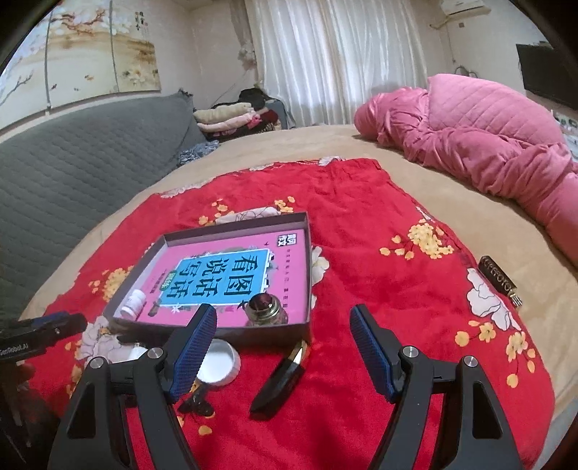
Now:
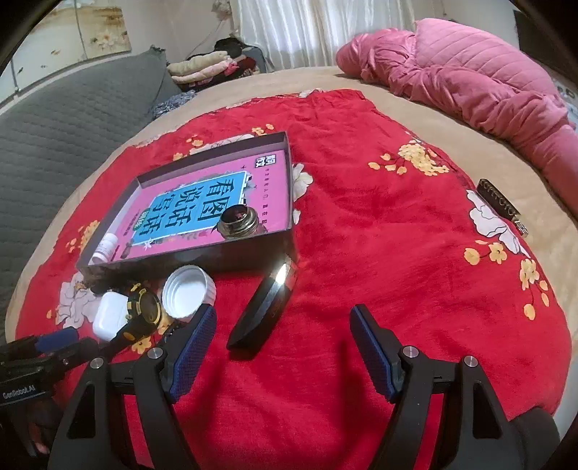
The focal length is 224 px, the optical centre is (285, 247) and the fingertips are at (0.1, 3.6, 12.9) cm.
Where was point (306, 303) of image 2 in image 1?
[317, 379]
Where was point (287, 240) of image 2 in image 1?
[304, 329]
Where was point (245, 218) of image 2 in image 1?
[270, 308]
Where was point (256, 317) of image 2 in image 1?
[275, 389]
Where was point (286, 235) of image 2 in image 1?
[304, 326]
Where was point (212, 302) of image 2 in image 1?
[237, 372]
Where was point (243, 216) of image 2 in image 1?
[268, 305]
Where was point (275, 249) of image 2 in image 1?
[293, 335]
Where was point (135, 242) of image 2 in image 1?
[163, 303]
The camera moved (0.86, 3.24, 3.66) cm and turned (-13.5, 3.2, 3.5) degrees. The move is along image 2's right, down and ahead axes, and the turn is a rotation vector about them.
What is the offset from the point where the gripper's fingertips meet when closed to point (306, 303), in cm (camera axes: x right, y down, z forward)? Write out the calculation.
Same point in image 1: (317, 379)
Lens distortion: too large to triangulate
Estimated depth ≈ 16.3 cm
Right of the camera = (x - centre x) * depth / focal length = (306 - 285) * 16.3 / 224 = 1.5 cm
Down from the camera = (y - centre y) * depth / focal length = (303 - 247) * 16.3 / 224 = 4.1 cm
From the fingertips = (right, down, depth) - fingertips = (1.5, 4.1, 16.3) - (0.1, 3.6, 12.9) = (1.4, 0.5, 3.4) cm
Would the fingertips close on that exact spot? no
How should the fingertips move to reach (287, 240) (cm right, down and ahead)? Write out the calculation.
Same point in image 1: (304, 329)
Lens distortion: too large to triangulate
Estimated depth ≈ 17.1 cm
Right of the camera = (x - centre x) * depth / focal length = (287 - 285) * 17.1 / 224 = 0.2 cm
Down from the camera = (y - centre y) * depth / focal length = (240 - 247) * 17.1 / 224 = -0.5 cm
From the fingertips = (right, down, depth) - fingertips = (0.2, -0.5, 17.1) - (0.1, 3.6, 12.9) = (0.1, -4.1, 4.2) cm
Would the fingertips close on that exact spot? no
